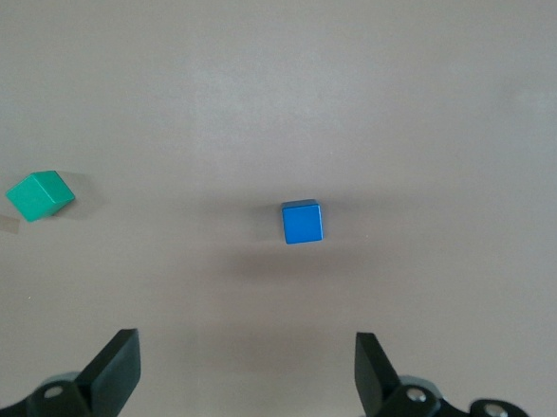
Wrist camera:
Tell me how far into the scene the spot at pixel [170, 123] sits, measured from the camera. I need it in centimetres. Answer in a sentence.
The camera is separated from the spot at pixel [170, 123] by 50.9 centimetres.
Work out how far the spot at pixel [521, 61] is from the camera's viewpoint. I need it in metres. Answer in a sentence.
The z-distance from the camera to the spot at pixel [521, 61] is 0.498 metres.
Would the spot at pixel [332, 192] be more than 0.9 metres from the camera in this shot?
nope
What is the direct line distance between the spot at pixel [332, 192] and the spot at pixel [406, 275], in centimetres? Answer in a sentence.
The vector from the spot at pixel [332, 192] to the spot at pixel [406, 275] has a length of 16.9 centimetres.
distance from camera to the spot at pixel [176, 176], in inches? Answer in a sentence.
Seen from the camera, the spot at pixel [176, 176] lies at a depth of 20.6 inches.
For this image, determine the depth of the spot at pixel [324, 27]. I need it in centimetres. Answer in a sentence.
The distance between the lens and the spot at pixel [324, 27] is 48.8 centimetres.
